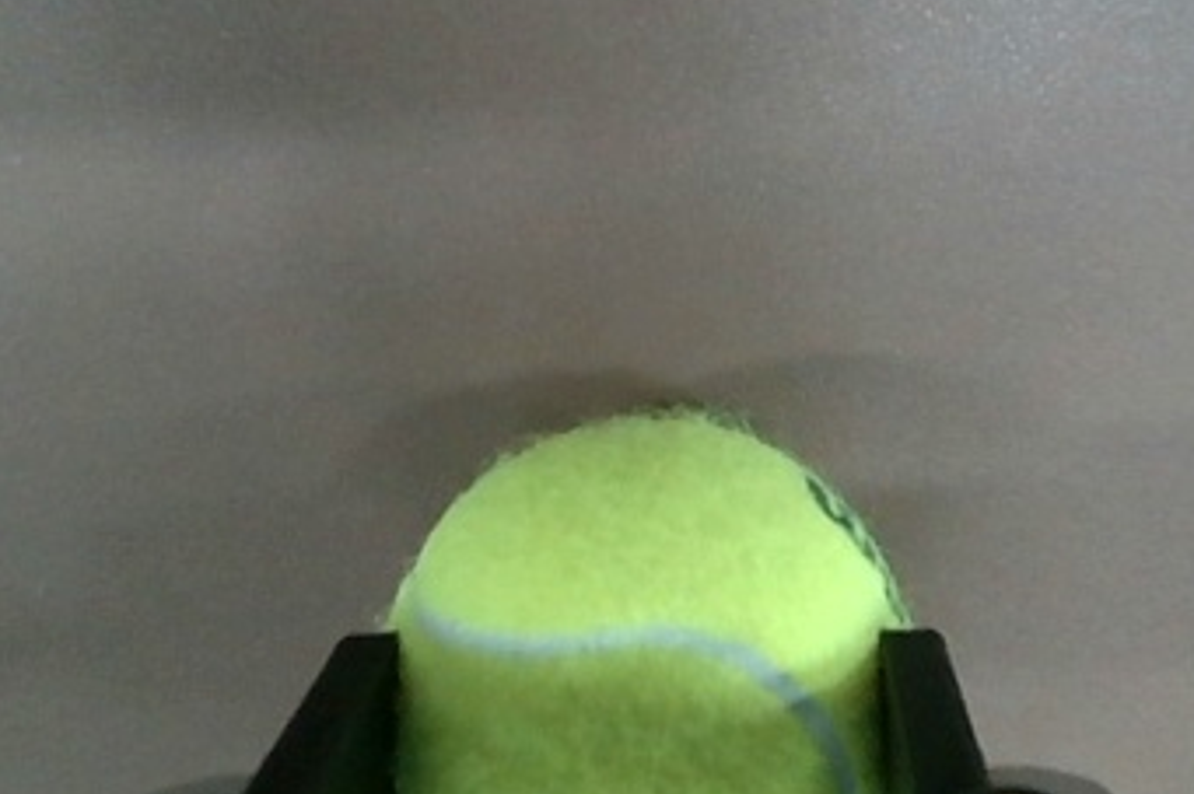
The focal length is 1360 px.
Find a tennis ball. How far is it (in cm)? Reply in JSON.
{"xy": [639, 617], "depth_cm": 13.8}
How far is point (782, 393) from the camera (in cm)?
18.5
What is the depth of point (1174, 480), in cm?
18.9
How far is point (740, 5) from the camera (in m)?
0.174
